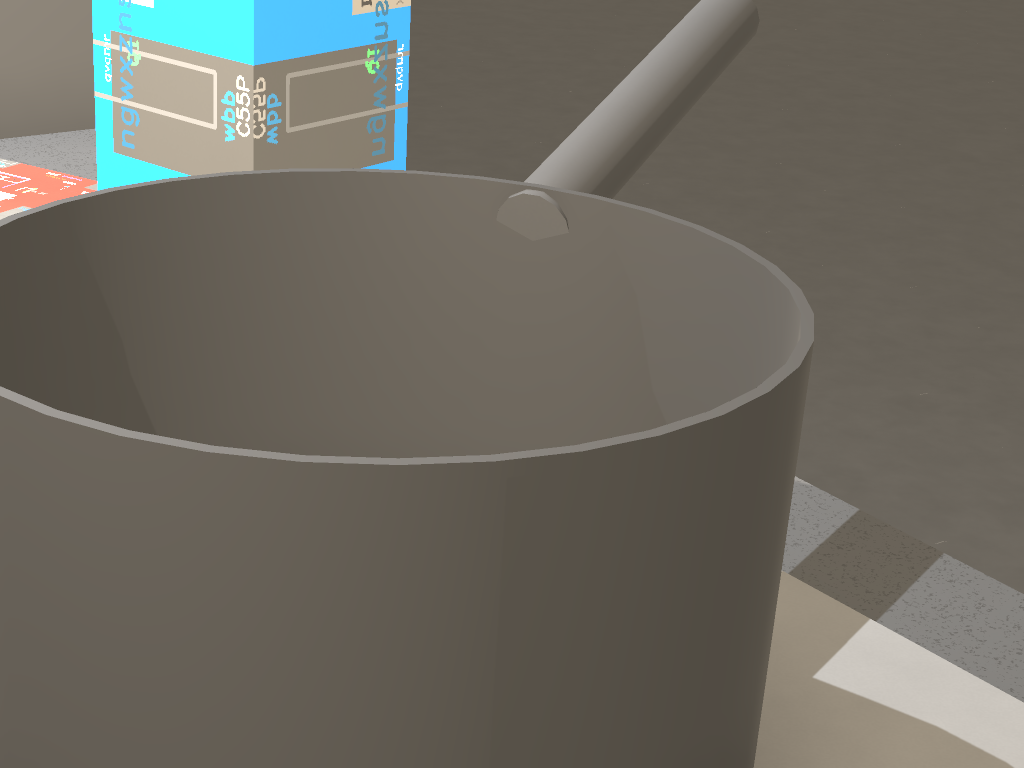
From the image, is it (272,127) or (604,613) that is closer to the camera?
(604,613)

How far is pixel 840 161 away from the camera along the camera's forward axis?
3.75 meters

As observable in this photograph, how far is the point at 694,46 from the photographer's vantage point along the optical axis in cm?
61.1

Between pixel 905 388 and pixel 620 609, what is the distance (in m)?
2.30

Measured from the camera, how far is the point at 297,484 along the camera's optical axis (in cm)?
34.6

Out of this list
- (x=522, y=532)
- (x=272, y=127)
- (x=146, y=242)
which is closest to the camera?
(x=522, y=532)

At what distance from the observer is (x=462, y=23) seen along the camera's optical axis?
15.926ft

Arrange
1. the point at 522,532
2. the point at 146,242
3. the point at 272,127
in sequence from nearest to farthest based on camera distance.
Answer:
the point at 522,532
the point at 146,242
the point at 272,127

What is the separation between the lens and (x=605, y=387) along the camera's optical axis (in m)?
0.53

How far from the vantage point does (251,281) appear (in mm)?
529

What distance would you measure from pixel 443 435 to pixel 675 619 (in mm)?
176

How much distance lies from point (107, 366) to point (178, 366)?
0.075 feet

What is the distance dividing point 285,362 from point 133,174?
0.341 feet

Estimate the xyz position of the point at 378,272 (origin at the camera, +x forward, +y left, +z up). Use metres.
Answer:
(0.536, 0.037, 0.031)

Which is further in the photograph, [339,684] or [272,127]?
[272,127]

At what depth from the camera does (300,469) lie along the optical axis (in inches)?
13.56

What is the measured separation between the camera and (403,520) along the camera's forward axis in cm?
34.9

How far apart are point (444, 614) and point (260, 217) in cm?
19.5

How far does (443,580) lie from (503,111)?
12.104 feet

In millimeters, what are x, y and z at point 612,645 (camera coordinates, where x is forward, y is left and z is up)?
(377, -20, -51)

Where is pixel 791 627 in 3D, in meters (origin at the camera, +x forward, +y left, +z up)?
(0.537, -0.078, -0.068)

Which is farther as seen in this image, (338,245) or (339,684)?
(338,245)

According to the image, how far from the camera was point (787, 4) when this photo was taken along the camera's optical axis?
5337 millimetres
